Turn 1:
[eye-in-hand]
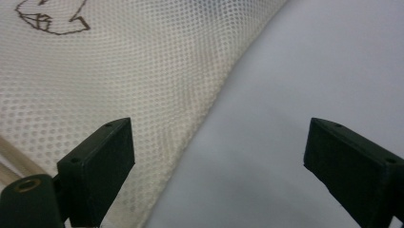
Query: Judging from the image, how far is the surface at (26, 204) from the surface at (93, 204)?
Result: 0.016 m.
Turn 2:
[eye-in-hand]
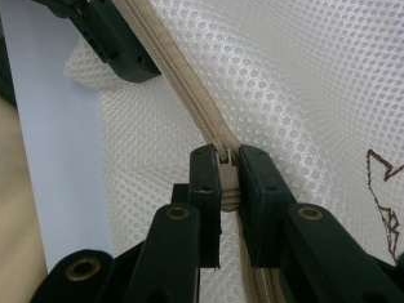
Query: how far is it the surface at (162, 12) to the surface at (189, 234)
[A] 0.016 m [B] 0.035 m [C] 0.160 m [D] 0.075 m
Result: D
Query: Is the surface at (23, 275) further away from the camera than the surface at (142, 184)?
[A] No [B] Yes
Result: B
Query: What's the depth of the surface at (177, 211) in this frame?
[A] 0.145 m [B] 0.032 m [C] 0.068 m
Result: C
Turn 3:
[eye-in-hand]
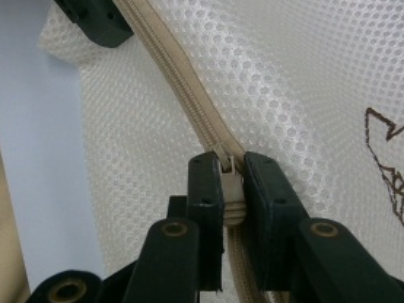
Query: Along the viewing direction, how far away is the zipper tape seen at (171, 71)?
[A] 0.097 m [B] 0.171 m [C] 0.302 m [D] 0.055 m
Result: A
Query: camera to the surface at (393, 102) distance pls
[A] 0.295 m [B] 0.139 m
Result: B
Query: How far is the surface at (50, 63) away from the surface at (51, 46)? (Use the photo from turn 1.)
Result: 0.016 m.
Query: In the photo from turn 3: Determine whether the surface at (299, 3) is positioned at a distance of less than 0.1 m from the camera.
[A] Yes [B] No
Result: B
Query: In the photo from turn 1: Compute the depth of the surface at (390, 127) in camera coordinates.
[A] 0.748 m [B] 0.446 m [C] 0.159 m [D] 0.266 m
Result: C
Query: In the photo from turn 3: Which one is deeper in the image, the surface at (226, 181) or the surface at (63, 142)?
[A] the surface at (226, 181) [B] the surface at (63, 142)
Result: B
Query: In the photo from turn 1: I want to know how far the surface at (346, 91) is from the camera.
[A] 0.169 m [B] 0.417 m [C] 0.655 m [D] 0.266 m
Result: A
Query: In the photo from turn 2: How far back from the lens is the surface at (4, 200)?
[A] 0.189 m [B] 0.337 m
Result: A
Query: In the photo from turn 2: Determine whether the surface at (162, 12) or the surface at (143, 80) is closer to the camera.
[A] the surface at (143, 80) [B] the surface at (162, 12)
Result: B
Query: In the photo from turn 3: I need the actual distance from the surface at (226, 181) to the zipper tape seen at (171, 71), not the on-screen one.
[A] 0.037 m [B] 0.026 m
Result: A
